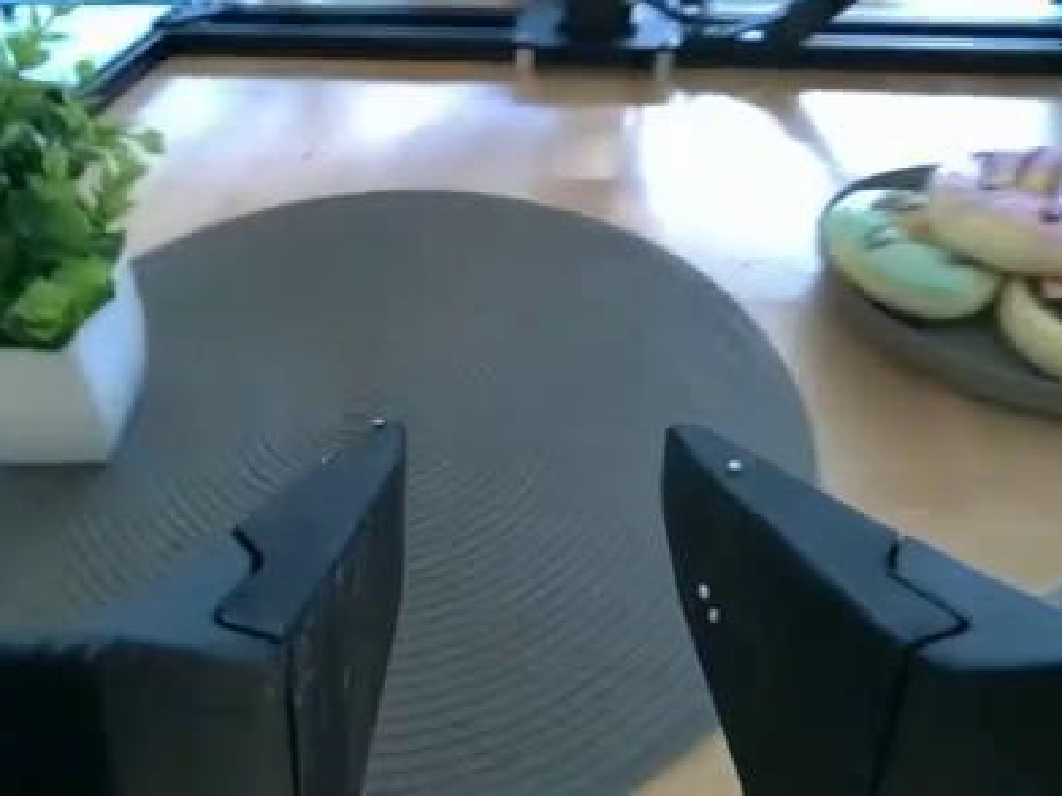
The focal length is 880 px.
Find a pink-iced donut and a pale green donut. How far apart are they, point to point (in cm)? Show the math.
Pink-iced donut: at (1033, 212), depth ≈ 37.6 cm
Pale green donut: at (906, 272), depth ≈ 39.4 cm
Difference across the image ≈ 5.2 cm
Depth difference = 39.4 - 37.6 = 1.8 cm
Straight-line distance = √(difference across the image² + depth difference²) = √(5.2² + 1.8²) = 5.5 cm
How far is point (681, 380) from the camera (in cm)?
39.5
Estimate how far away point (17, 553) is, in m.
0.331
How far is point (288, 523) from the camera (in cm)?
7.7
